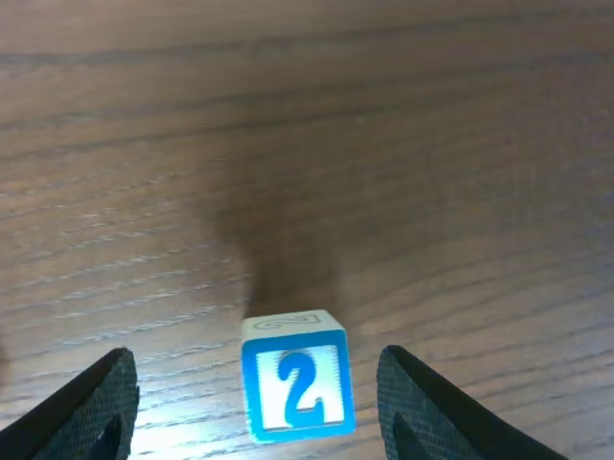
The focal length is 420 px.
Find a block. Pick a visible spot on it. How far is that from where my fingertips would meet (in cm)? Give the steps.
Where the fingertips would meet: at (251, 380), depth ≈ 9.5 cm
Block: at (299, 404), depth ≈ 11.0 cm
Ahead = object depth − fingertip depth = 11.0 − 9.5 = 1.5 cm
Right of the fingertips ≈ 1.3 cm
Down from the fingertips ≈ 1.2 cm
Straight-line distance = √(ahead² + right² + down²) = √(1.5² + 1.3² + 1.2²) = 2.3 cm
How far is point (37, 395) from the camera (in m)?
0.14
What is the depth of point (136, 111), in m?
0.15
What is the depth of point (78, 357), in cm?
14.4
